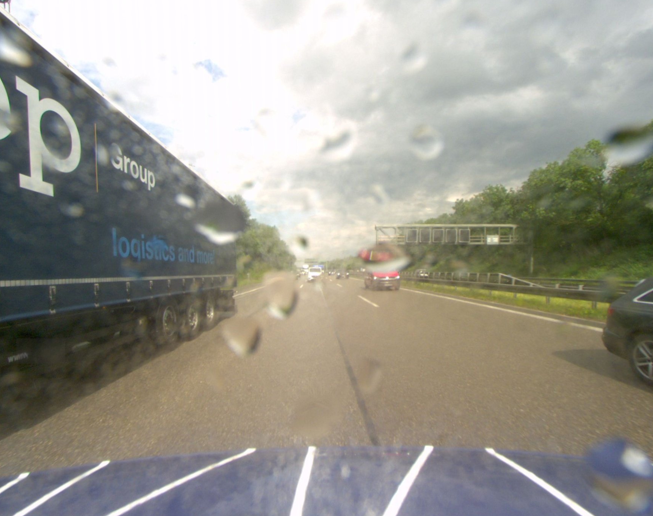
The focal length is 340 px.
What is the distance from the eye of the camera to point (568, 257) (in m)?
49.5

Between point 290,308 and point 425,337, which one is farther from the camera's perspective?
point 290,308

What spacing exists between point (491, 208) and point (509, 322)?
64.3 metres

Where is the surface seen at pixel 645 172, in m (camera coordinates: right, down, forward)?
(33.28, -8.90, 38.22)

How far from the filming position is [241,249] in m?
77.1

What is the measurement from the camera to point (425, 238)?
166 feet

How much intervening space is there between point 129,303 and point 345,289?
2302 centimetres

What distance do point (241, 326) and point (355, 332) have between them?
3.60 m

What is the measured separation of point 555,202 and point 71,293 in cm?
5502

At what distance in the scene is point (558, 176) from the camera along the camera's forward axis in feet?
155

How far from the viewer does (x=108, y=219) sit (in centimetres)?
463

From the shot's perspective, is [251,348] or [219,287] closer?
[251,348]

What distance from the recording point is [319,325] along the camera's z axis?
34.0ft

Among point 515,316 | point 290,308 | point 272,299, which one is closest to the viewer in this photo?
point 515,316

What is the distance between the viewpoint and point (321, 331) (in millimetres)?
9170

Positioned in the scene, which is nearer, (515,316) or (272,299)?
(515,316)

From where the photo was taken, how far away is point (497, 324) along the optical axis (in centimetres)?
976

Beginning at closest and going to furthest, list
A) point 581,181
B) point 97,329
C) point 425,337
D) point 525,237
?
point 97,329, point 425,337, point 581,181, point 525,237

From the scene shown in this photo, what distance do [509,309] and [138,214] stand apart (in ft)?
40.3

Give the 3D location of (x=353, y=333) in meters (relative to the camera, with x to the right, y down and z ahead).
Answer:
(0.65, 1.96, 8.80)

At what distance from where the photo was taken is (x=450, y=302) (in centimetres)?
1561

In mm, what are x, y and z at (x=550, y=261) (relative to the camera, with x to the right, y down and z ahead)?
(33043, 692, 52837)

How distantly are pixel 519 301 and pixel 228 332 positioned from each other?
1142 centimetres
